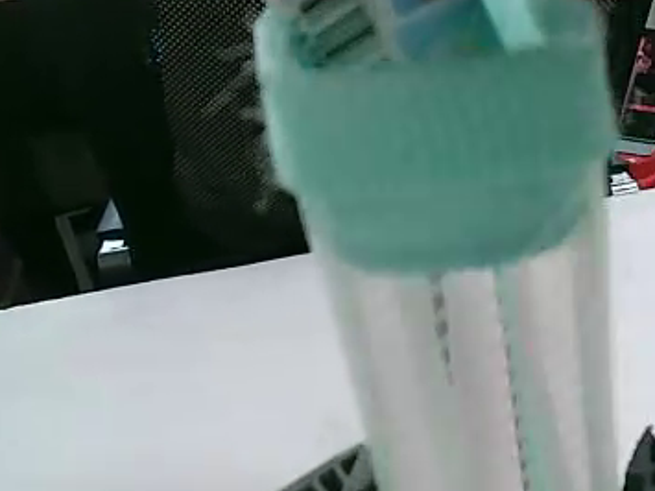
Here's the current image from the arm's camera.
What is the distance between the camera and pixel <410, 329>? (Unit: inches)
3.7 inches from the camera.
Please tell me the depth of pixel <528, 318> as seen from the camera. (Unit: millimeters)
I'd say 92 millimeters.
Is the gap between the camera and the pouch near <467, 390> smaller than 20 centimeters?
yes
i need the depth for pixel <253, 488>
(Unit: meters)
It's roughly 0.296 meters from the lens.
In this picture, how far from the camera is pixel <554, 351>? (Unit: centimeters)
Somewhere near 9.5 centimeters.
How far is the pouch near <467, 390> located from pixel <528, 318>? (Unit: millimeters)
Roughly 12 millimeters.
